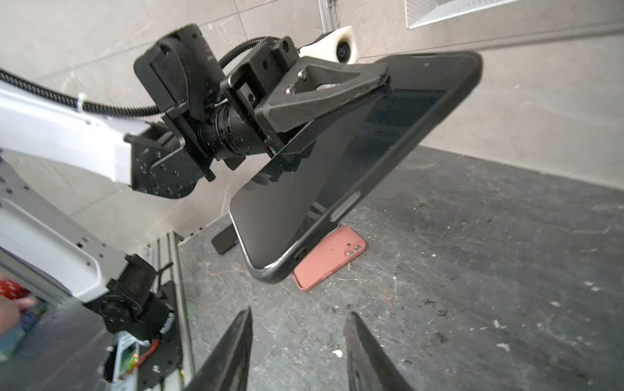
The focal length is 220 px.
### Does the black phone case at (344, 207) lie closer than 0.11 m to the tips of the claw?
Yes

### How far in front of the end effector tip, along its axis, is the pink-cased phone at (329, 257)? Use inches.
Around 10.6 in

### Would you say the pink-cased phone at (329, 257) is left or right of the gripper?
Right

